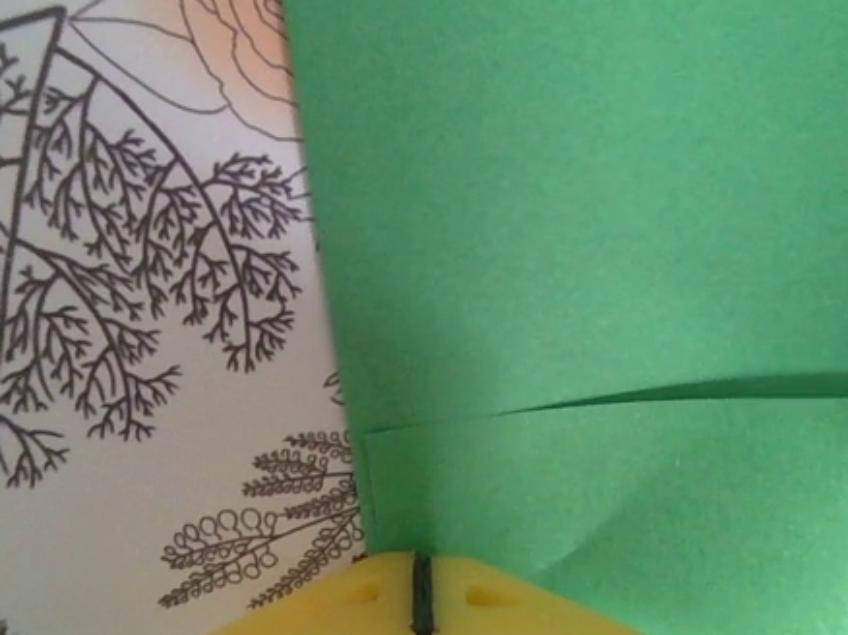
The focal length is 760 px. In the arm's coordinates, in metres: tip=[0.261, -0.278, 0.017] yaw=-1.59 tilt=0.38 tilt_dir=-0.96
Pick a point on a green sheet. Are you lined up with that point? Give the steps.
Green sheet: at (661, 122)
Going straight down, the gripper lands at: (417, 586)
Offset right in the image ≈ 0.030 m
Offset up in the image ≈ 0.057 m
Image right, in the arm's axes = (cos(yaw), sin(yaw)) = (cos(-1.59), sin(-1.59)) = (-0.019, -1.000)
Image up, in the arm's axes = (-sin(yaw), cos(yaw)) = (1.000, -0.019)
Move = offset right × image right + offset up × image up = 0.030 × (-0.019, -1.000) + 0.057 × (1.000, -0.019) = (0.056, -0.031) m
Target = tip + move = (0.261, -0.278) + (0.056, -0.031) = (0.317, -0.309) m
Distance to move = √(0.056² + (-0.031)²) = 0.064 m
Lined up (within 0.02 m)? 0.064 ≥ 0.02, so no
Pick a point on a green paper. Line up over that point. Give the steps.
Green paper: at (763, 535)
Going straight down, the gripper lands at: (417, 586)
Offset right in the image ≈ 0.052 m
Offset up in the image ≈ -0.001 m
Image right, in the arm's axes = (cos(yaw), sin(yaw)) = (cos(-1.59), sin(-1.59)) = (-0.019, -1.000)
Image up, in the arm's axes = (-sin(yaw), cos(yaw)) = (1.000, -0.019)
Move = offset right × image right + offset up × image up = 0.052 × (-0.019, -1.000) + (-0.001) × (1.000, -0.019) = (-0.002, -0.052) m
Target = tip + move = (0.261, -0.278) + (-0.002, -0.052) = (0.259, -0.330) m
Distance to move = √((-0.002)² + (-0.052)²) = 0.052 m
Lined up to begin with (within 0.02 m)? 0.052 ≥ 0.02, so no
